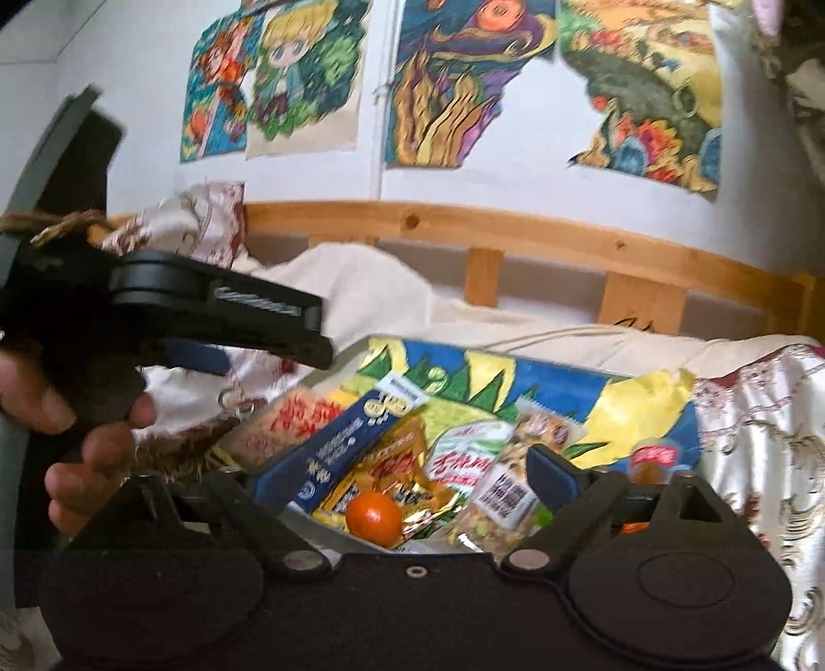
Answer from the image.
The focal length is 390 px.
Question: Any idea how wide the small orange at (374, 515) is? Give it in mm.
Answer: about 33 mm

